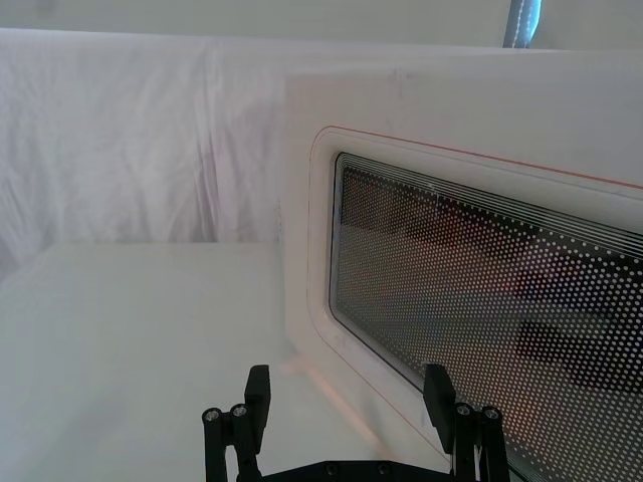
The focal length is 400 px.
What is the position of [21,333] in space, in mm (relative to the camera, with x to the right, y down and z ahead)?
(-306, 93, 399)

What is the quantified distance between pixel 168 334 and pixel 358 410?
0.219m

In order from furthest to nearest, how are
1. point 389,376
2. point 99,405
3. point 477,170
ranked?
point 99,405, point 389,376, point 477,170

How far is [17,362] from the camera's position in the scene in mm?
361

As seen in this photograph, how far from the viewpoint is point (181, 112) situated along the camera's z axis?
0.614 m

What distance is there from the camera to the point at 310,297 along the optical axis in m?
0.318

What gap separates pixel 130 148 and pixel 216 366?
425mm

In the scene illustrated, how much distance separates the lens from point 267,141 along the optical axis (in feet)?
2.109

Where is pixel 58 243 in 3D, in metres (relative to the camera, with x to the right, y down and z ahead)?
(-0.450, 0.002, 0.669)

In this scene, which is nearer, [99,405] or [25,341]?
[99,405]

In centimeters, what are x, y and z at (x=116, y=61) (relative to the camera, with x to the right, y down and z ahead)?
(-30.7, -26.6, 58.1)

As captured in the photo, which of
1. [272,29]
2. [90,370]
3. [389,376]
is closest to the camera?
[389,376]

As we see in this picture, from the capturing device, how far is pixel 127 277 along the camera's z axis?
0.517m

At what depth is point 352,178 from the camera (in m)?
0.255

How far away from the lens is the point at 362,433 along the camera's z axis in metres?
0.294

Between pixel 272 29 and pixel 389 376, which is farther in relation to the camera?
pixel 272 29

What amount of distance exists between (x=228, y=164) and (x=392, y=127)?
485 millimetres

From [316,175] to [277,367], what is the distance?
18.5 cm

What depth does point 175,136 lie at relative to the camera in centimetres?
62.5

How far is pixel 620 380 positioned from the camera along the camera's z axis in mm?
150

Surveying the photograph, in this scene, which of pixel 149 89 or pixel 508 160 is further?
pixel 149 89

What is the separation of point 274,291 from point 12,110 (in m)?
0.490

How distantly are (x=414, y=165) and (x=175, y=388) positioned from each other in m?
0.271
